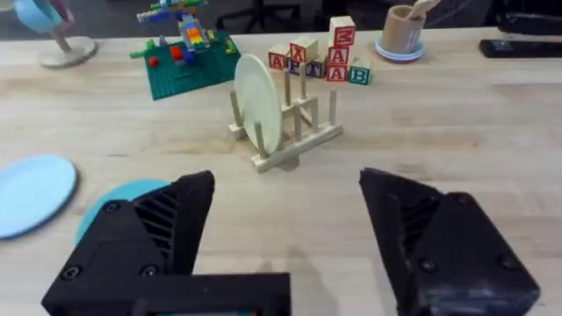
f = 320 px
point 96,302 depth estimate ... 9.9 cm
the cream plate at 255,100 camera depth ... 37.0 cm
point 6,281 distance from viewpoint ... 31.2 cm
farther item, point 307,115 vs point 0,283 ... Point 307,115
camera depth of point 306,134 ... 40.6 cm
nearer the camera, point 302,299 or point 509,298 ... Point 509,298
